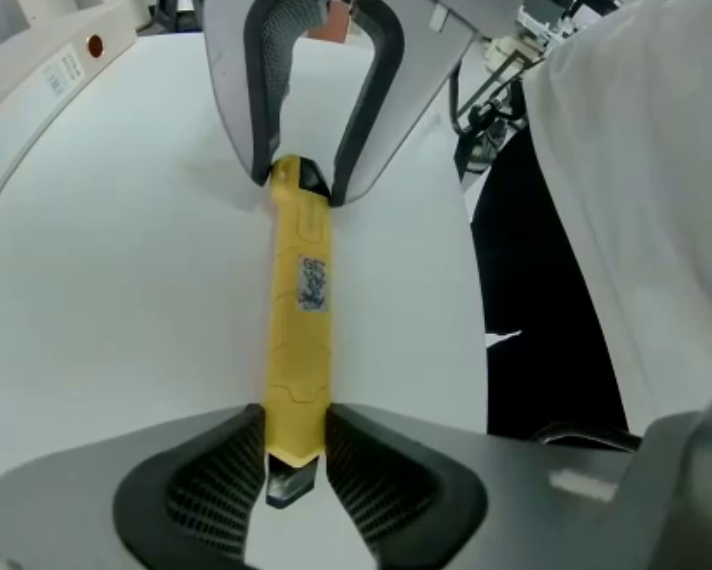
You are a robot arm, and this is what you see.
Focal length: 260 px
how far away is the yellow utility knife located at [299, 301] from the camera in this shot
Around 10.4 cm.

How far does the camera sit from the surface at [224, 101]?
Around 8.6 cm.

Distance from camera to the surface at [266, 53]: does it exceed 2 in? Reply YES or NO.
YES.

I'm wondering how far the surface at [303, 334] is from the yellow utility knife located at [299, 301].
Around 1.4 cm.

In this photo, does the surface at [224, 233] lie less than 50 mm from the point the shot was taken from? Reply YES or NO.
NO.

